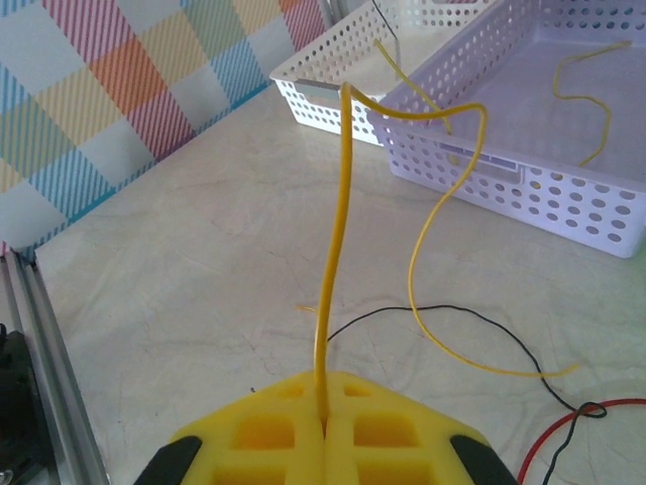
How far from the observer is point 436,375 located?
11.31 inches

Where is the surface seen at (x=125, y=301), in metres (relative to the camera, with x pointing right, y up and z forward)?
(-0.219, -0.066, 0.450)

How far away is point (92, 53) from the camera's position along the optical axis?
0.578 metres

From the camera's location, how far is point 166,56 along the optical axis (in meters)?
0.644

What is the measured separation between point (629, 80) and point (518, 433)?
1.324 feet

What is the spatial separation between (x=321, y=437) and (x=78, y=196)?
713 millimetres

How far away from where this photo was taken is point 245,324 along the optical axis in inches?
14.69

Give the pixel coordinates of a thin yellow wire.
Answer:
(338, 232)

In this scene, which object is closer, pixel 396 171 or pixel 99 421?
pixel 99 421

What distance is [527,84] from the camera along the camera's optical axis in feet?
1.566

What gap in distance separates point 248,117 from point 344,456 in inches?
25.99

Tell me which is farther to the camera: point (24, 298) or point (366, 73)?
point (366, 73)

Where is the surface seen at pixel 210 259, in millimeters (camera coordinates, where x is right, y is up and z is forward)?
(-123, -17, 453)

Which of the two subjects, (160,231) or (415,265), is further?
(160,231)

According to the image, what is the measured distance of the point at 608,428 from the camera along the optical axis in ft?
0.770

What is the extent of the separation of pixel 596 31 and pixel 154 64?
625mm

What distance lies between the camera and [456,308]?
1.034 feet

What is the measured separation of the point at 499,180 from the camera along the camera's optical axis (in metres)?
0.324
